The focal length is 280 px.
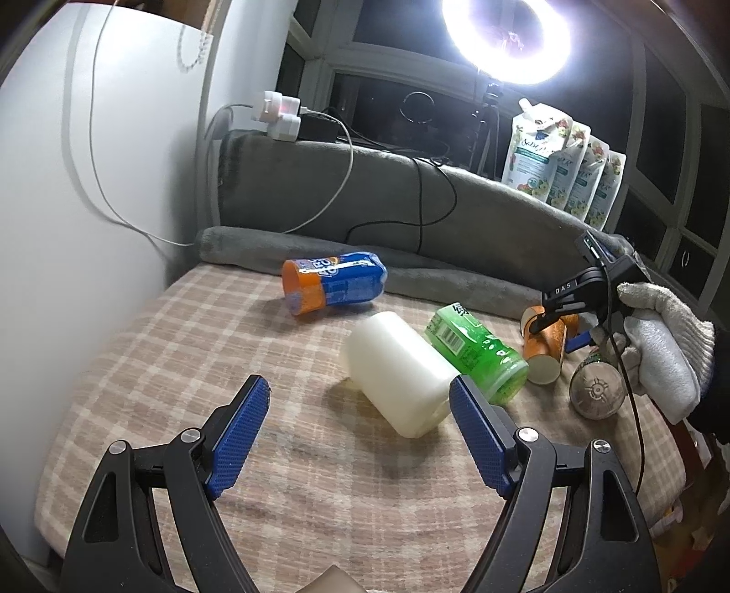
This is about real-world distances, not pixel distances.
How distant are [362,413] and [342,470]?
61 mm

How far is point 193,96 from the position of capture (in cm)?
29.9

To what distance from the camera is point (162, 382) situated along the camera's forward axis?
212 mm

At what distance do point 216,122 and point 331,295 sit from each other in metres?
0.39

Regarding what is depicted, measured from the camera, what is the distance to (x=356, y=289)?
13.59 inches

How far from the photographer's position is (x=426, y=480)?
0.19m

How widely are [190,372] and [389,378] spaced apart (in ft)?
0.62

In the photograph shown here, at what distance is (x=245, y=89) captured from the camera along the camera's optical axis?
426 millimetres

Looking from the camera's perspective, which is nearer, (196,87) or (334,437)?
(334,437)

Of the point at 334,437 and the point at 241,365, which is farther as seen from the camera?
the point at 241,365

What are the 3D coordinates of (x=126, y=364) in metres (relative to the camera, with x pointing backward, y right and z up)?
(-0.211, -0.241, -0.063)

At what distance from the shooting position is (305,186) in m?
0.40

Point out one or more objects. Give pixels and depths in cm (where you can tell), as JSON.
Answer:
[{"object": "green tea cup", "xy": [475, 351], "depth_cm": 26.3}, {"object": "blue-and-orange cup", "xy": [333, 284], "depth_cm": 32.6}, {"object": "white cup", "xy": [402, 374], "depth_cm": 20.8}, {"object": "white wall", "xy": [69, 227]}]

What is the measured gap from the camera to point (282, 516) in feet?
0.48

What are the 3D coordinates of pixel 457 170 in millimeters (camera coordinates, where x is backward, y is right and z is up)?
(-382, 152, 206)

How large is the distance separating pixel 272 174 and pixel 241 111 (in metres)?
0.23

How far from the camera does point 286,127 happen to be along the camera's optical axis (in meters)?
0.34

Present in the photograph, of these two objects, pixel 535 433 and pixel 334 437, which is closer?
pixel 535 433
